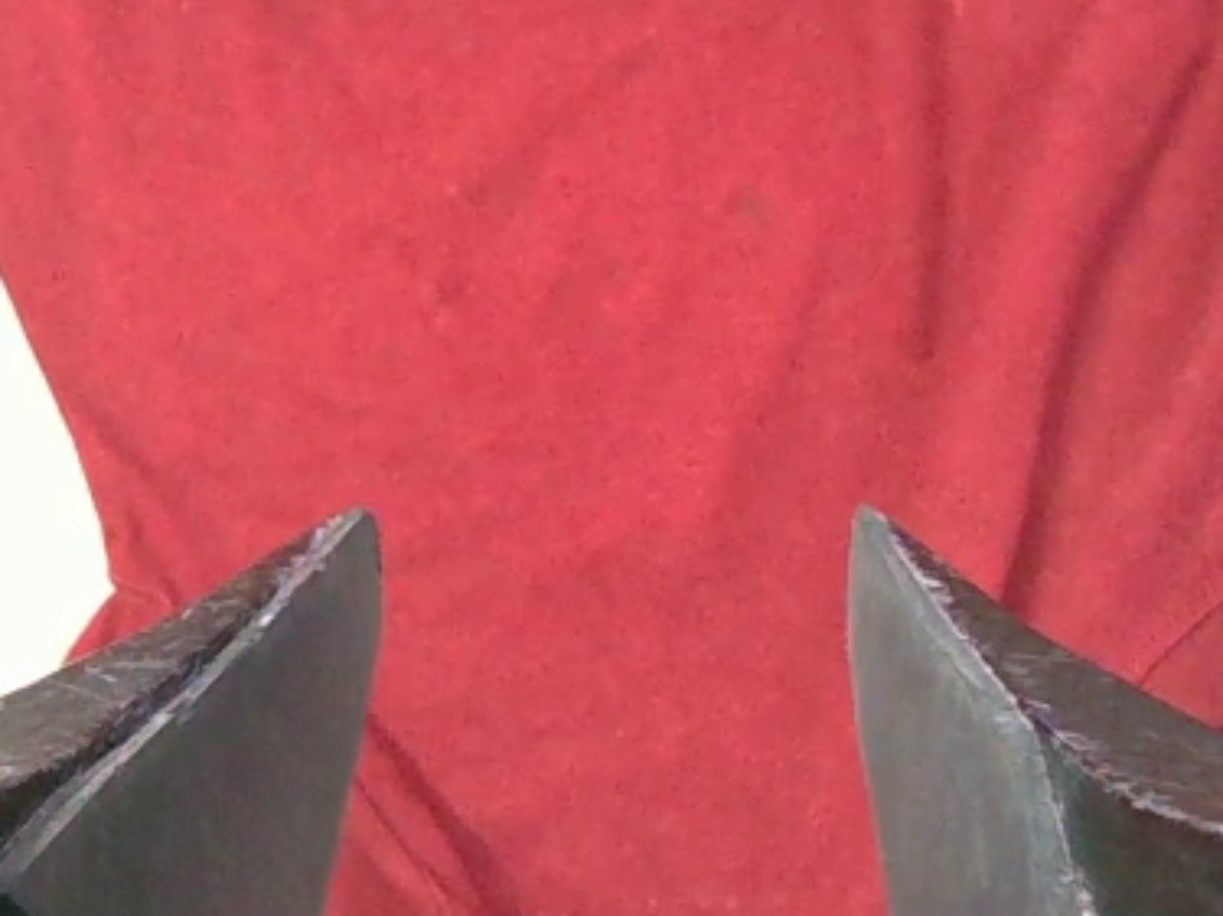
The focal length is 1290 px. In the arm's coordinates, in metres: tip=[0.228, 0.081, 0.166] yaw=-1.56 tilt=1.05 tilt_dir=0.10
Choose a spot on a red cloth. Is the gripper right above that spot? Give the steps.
Red cloth: pixel (595, 96)
Spot straight below the gripper: (737, 583)
Offset right in the picture ≈ -0.035 m
Offset up in the picture ≈ 0.121 m
Picture right, in the arm's axes = (cos(yaw), sin(yaw)) = (cos(-1.56), sin(-1.56)) = (0.011, -1.000)
Picture up, in the arm's axes = (-sin(yaw), cos(yaw)) = (1.000, 0.011)
Move = offset right · picture right + offset up · picture up = -0.035 · (0.011, -1.000) + 0.121 · (1.000, 0.011) = (0.121, 0.036) m
Target = tip + move = (0.228, 0.081) + (0.121, 0.036) = (0.349, 0.117) m
Distance to move = √(0.121² + 0.036²) = 0.126 m
Lined up (within 0.02 m)? 0.126 ≥ 0.02, so no
